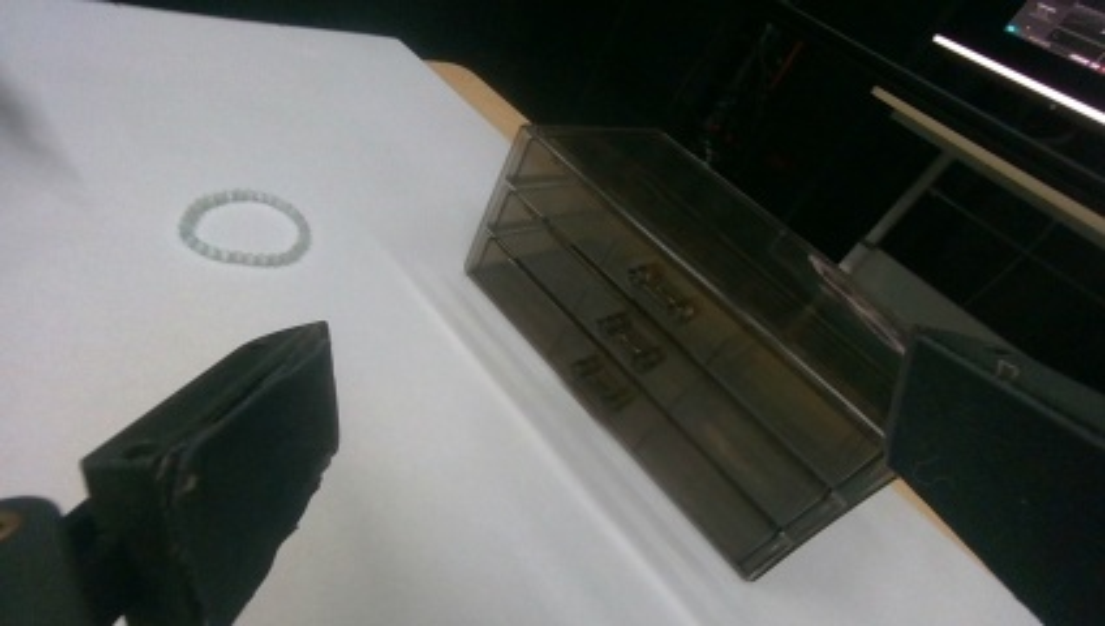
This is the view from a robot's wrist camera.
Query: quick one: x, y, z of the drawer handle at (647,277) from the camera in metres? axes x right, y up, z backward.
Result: (0.045, 0.016, -0.268)
